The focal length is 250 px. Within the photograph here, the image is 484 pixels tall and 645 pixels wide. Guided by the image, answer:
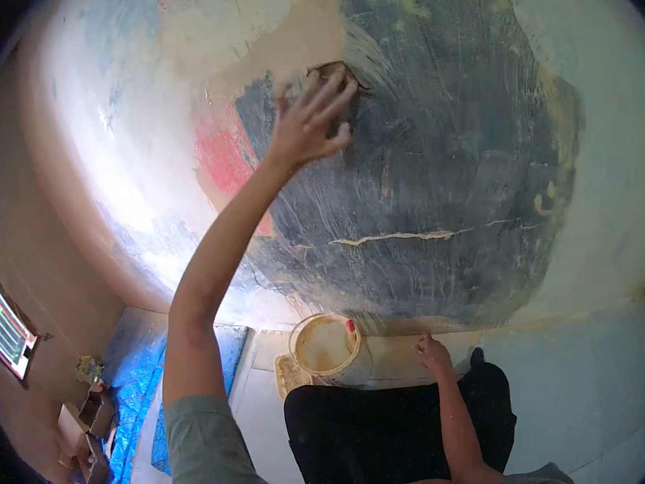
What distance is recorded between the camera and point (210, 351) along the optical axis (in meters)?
0.223

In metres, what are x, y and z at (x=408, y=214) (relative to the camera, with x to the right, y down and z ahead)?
(0.157, -0.052, 0.436)

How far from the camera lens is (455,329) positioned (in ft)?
2.118

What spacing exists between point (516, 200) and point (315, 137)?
0.370 metres

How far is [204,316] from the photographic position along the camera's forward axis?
241 millimetres

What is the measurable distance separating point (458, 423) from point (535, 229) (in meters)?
0.418

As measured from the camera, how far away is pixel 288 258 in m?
0.605

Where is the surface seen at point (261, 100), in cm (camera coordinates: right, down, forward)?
(-10.3, -23.3, 35.4)

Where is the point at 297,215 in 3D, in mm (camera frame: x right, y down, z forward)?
(-51, -55, 506)

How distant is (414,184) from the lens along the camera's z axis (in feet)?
1.294

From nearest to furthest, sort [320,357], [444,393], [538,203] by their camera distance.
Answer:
[538,203], [444,393], [320,357]

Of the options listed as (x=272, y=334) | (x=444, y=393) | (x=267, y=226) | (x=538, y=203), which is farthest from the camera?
(x=272, y=334)

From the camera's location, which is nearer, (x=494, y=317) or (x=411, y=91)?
(x=411, y=91)

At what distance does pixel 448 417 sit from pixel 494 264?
34.4cm

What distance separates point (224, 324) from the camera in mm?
991

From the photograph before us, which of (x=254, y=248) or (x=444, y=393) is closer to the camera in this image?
(x=444, y=393)

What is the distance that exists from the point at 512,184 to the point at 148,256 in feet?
3.824

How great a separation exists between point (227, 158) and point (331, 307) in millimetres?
485

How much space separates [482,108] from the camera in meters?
0.273

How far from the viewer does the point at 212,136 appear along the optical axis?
421 mm

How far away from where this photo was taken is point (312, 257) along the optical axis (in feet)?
1.907

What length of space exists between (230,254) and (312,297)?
1.401 ft

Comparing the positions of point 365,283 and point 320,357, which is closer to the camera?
point 365,283
